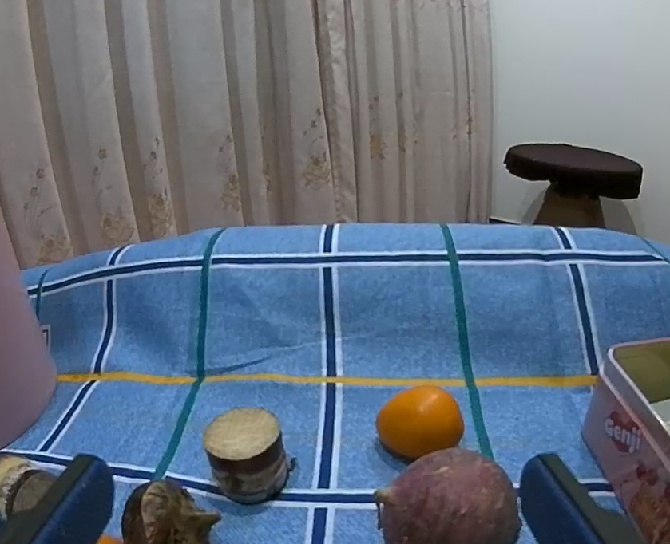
- Tell me how far into the scene the larger stub seen at (246, 454) sits, measured from the camera. Tell me briefly.
- Maybe 186 millimeters.
- Tell me how far into the scene the blue plaid cloth seen at (250, 325) sits, measured from the camera. Tell me briefly.
- Maybe 289 millimeters.
- Tell me how far into the scene the surface at (491, 27) sits, measured from the camera. Tell me briefly.
- Maybe 2193 millimeters.
- Tell me how far into the scene the surface at (390, 188) sits, measured from the camera. Tell me briefly.
- Maybe 1705 millimeters.
- Tell me how far into the scene the small stub seen at (14, 484) sits, measured from the camera. Tell me briefly.
- Maybe 159 millimeters.
- Tell me how far into the scene the surface at (296, 154) sits, measured from the camera. Tell me briefly.
- Maybe 1289 millimeters.
- If you stretched a string from the blue plaid cloth seen at (250, 325) straight to the small stub seen at (14, 484), how long would it be? Answer in a sentence.
- The distance is about 164 millimeters.
